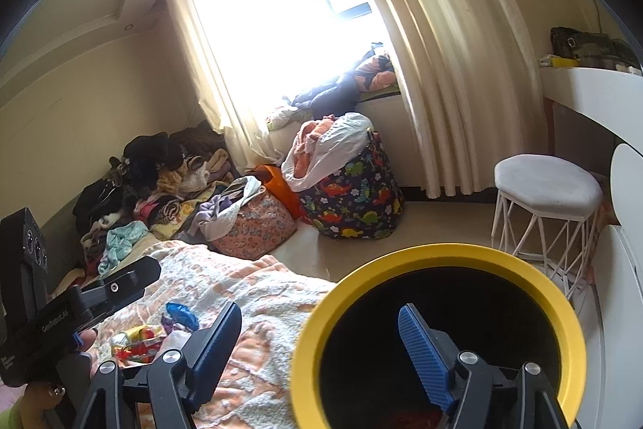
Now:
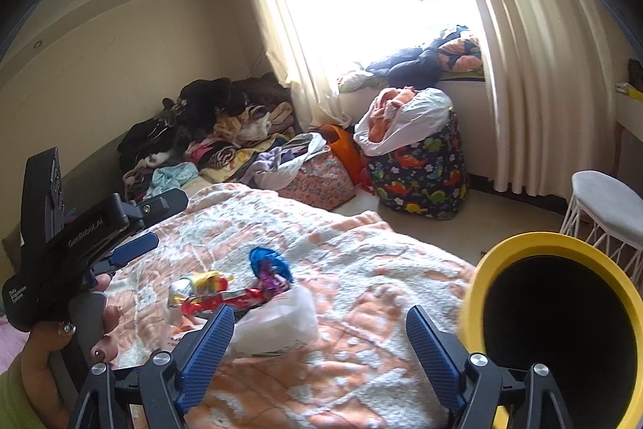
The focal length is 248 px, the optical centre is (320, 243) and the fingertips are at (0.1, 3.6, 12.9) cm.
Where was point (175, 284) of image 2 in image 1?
[115, 337]
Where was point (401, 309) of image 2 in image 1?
[270, 342]
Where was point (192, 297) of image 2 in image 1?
[125, 346]
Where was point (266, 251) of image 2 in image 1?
[175, 305]
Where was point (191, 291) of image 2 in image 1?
[127, 342]
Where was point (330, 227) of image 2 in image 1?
[229, 276]
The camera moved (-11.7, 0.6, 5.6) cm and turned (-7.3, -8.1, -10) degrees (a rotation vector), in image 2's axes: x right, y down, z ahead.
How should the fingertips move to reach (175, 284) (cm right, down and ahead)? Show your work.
In image 1: (115, 337)
Lens distortion: too large to triangulate
Depth by eye ≈ 25.7 cm
Right of the camera ≈ -17.3 cm
Down from the camera ≈ 4.8 cm
Offset = (right, down, depth) - fingertips = (-17.3, 4.8, 25.7) - (0.1, 3.6, 12.9) = (-17.4, 1.2, 12.8) cm
If I closed now, would that point be between the fingertips? no
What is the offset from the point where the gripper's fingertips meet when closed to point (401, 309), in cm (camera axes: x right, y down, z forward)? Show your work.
In image 1: (270, 342)
Lens distortion: too large to triangulate
Depth by eye ≈ 23.3 cm
Right of the camera ≈ 8.2 cm
Down from the camera ≈ 6.6 cm
Offset = (right, down, depth) - fingertips = (8.2, 6.6, 23.3) - (0.1, 3.6, 12.9) = (8.1, 3.0, 10.4) cm
If I closed now, would that point be between the fingertips? no
